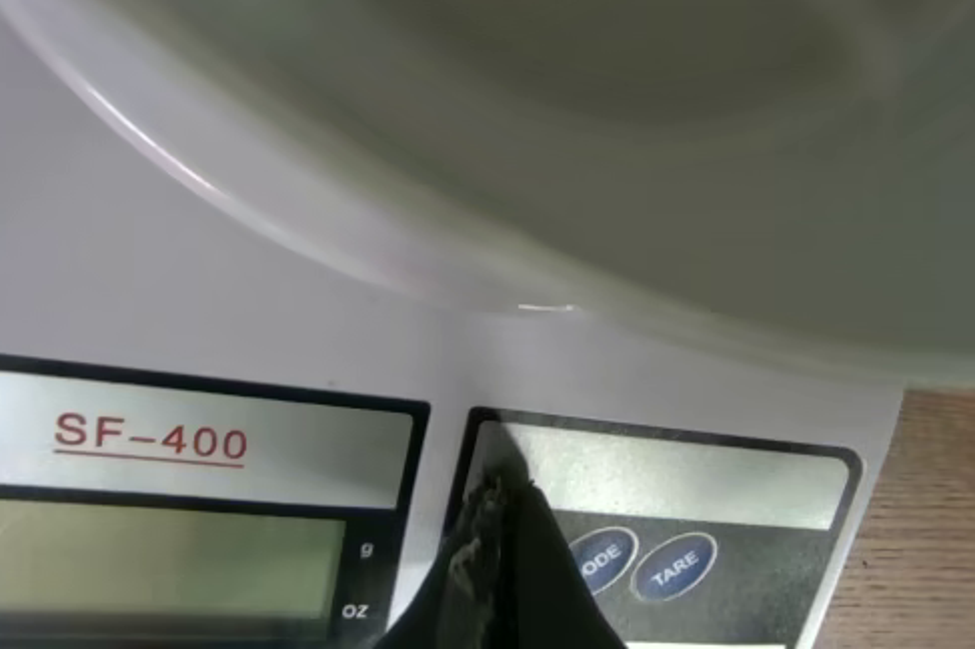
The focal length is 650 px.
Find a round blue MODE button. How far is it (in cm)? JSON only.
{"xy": [603, 559], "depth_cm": 10.3}
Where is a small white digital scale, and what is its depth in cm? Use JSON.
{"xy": [61, 269], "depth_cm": 7.6}
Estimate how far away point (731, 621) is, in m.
0.112
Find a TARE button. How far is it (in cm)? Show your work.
Location: (677, 569)
Opposite edges: (637, 594), (713, 539)
Size in the image = sqrt((713 - 637)**2 + (594 - 539)**2) = 94 px
Physical size ~ 1.5 cm
Depth = focal length * physical size / size in the image = 650 * 1.5 / 94 = 10.4 cm
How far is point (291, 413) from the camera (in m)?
0.086
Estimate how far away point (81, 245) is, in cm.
7.7
